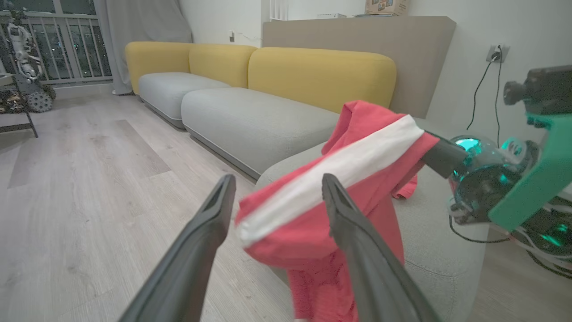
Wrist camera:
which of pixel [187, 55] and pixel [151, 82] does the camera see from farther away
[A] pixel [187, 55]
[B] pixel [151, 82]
A
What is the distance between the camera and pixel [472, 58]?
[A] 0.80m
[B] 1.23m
B
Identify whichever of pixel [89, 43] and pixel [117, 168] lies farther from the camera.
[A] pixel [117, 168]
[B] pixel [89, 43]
B
